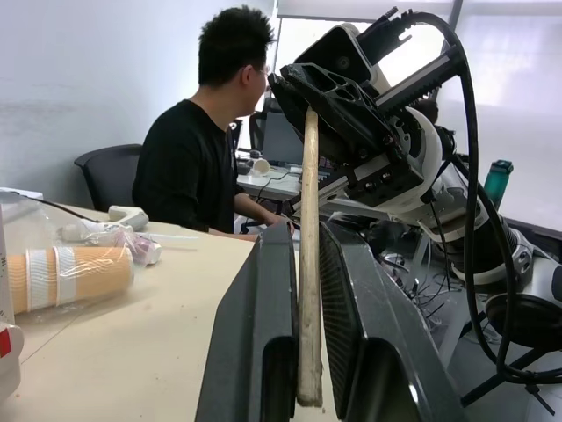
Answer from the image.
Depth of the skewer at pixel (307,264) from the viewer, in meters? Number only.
0.081
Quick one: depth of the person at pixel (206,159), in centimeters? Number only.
90.2
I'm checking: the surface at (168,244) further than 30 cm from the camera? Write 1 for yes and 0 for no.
1
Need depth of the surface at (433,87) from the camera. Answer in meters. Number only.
0.185
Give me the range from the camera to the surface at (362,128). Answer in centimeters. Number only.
17.6
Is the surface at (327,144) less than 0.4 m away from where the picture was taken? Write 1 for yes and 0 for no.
1
